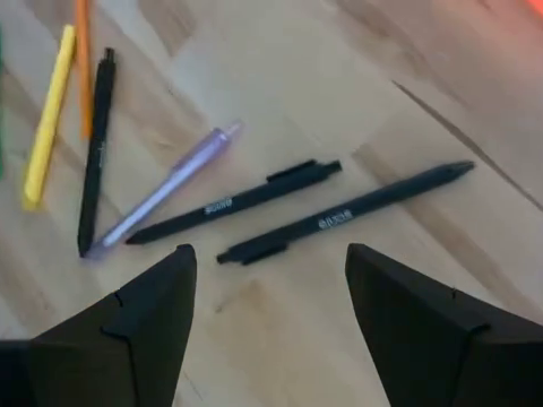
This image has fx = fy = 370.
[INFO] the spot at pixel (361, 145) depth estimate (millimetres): 205
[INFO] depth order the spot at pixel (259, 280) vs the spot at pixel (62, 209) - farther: spot at pixel (62, 209)
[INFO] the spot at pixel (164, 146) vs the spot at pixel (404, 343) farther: spot at pixel (164, 146)
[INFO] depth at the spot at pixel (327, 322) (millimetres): 208
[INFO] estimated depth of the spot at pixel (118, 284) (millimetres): 245
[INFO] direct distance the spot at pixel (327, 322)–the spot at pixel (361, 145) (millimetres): 100
